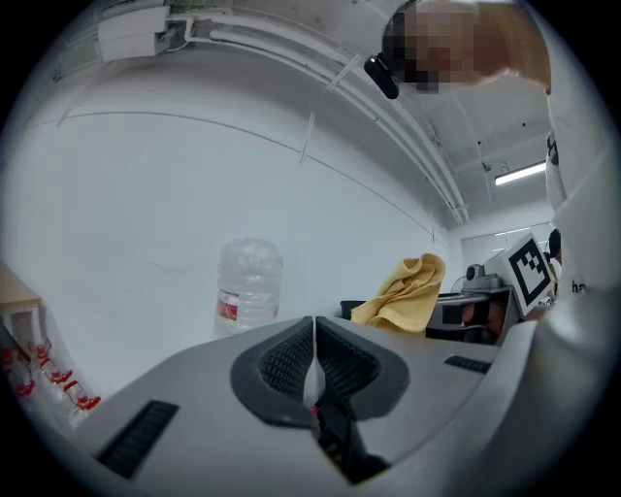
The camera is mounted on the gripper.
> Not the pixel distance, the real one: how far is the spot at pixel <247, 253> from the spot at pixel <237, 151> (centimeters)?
68.8 cm.
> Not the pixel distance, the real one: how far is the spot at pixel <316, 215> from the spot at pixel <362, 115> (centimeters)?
169.8 cm.
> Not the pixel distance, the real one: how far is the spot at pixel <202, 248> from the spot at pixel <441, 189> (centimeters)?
285.1 cm.
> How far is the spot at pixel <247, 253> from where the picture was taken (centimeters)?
46.3 cm.
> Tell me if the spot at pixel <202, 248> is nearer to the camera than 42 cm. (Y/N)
N.
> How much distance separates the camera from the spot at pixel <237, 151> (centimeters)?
73.0 cm.
